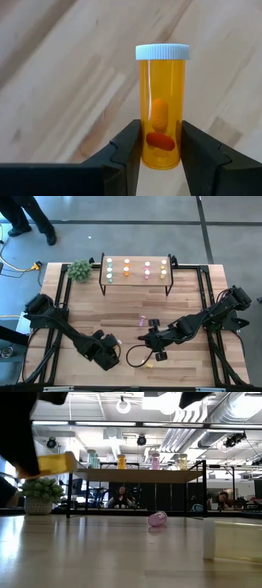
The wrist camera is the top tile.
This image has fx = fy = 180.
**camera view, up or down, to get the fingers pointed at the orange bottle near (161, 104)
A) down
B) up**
B)

